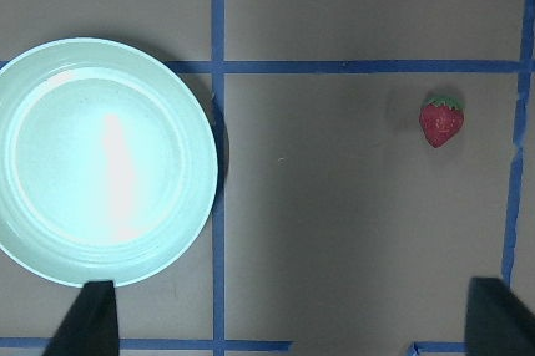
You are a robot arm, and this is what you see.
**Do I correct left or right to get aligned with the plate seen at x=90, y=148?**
Left.

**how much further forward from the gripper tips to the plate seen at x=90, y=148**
30.8 centimetres.

